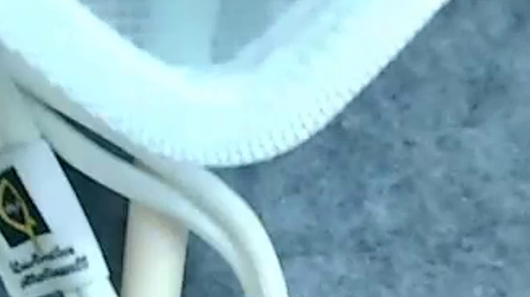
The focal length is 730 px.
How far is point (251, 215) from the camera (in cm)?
14.2
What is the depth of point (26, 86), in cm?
13.6
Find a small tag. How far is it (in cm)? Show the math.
Location: (25, 241)
Edges: (0, 153), (63, 289)
Apparent size = √((63 - 0)² + (289 - 153)²) = 150 px
Physical size ≈ 2.9 cm
Depth = focal length × physical size / apparent size = 730 × 2.9 / 150 = 14.1 cm
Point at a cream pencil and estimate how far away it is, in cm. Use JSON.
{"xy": [152, 281], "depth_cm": 14.6}
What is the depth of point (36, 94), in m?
0.137
